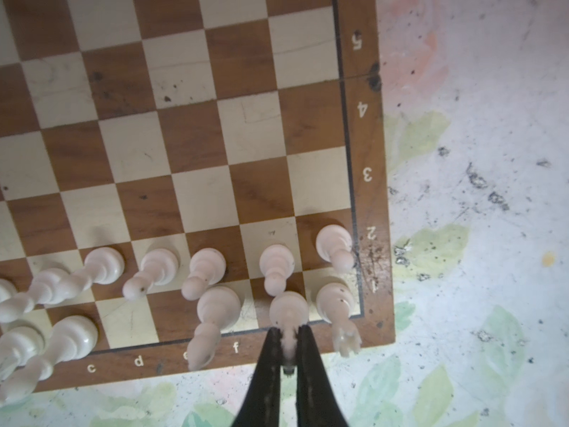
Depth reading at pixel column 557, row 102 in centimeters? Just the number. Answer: 11
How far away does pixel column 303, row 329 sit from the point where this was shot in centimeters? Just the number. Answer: 9
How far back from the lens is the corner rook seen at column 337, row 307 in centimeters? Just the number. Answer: 10
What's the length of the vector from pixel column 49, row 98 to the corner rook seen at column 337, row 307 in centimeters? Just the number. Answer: 15
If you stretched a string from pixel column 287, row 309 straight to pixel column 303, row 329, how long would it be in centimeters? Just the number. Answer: 2
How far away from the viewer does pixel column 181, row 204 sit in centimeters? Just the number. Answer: 11
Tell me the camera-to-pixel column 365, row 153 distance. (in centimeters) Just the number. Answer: 10
